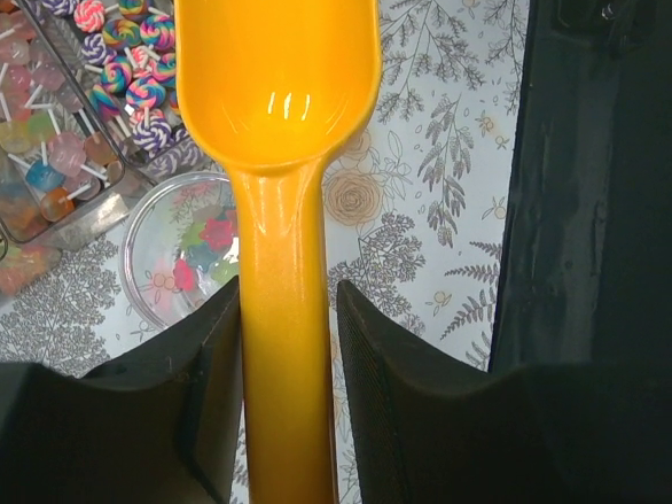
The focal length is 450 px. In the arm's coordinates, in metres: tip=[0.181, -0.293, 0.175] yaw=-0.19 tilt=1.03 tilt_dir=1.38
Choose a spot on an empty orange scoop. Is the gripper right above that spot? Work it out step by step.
Empty orange scoop: at (276, 56)
Spot straight below the gripper: (291, 287)
Gap right in the picture ~ -0.005 m
Gap up in the picture ~ 0.074 m
Picture right, in the arm's axes = (cos(yaw), sin(yaw)) = (cos(-0.19), sin(-0.19)) = (0.982, -0.189)
Picture up, in the arm's axes = (-sin(yaw), cos(yaw)) = (0.189, 0.982)
Move = gap right * picture right + gap up * picture up = -0.005 * (0.982, -0.189) + 0.074 * (0.189, 0.982) = (0.009, 0.074) m
Goal = tip + move = (0.181, -0.293) + (0.009, 0.074) = (0.190, -0.219) m
Length of the move = sqrt(0.009**2 + 0.074**2) = 0.075 m
Lined up (within 0.02 m)? 0.075 >= 0.02, so no
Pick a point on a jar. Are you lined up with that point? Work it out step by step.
Jar: at (145, 229)
Spot straight below the gripper: (291, 287)
Gap right in the picture ~ -0.105 m
Gap up in the picture ~ 0.044 m
Picture right, in the arm's axes = (cos(yaw), sin(yaw)) = (cos(-0.19), sin(-0.19)) = (0.982, -0.189)
Picture up, in the arm's axes = (-sin(yaw), cos(yaw)) = (0.189, 0.982)
Move = gap right * picture right + gap up * picture up = -0.105 * (0.982, -0.189) + 0.044 * (0.189, 0.982) = (-0.095, 0.063) m
Goal = tip + move = (0.181, -0.293) + (-0.095, 0.063) = (0.086, -0.230) m
Length of the move = sqrt((-0.095)**2 + 0.063**2) = 0.114 m
Lined up (within 0.02 m)? 0.114 >= 0.02, so no
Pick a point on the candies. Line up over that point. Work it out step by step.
Candies: at (110, 33)
Spot straight below the gripper: (291, 287)
Gap right in the picture ~ -0.133 m
Gap up in the picture ~ 0.184 m
Picture right, in the arm's axes = (cos(yaw), sin(yaw)) = (cos(-0.19), sin(-0.19)) = (0.982, -0.189)
Picture up, in the arm's axes = (-sin(yaw), cos(yaw)) = (0.189, 0.982)
Move = gap right * picture right + gap up * picture up = -0.133 * (0.982, -0.189) + 0.184 * (0.189, 0.982) = (-0.096, 0.206) m
Goal = tip + move = (0.181, -0.293) + (-0.096, 0.206) = (0.085, -0.087) m
Length of the move = sqrt((-0.096)**2 + 0.206**2) = 0.227 m
Lined up already (within 0.02 m)? 0.227 >= 0.02, so no
